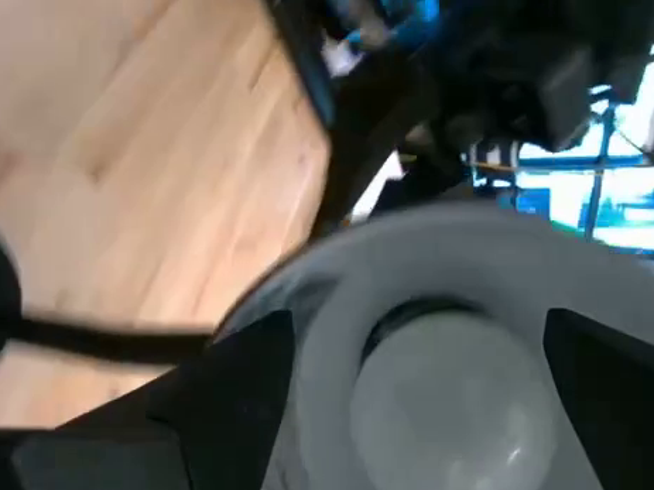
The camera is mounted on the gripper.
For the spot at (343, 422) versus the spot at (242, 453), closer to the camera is the spot at (242, 453).
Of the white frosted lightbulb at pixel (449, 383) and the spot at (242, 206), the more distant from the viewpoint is the spot at (242, 206).
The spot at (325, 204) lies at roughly 214 millimetres from the camera.
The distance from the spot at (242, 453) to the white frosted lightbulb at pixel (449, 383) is 76 millimetres.
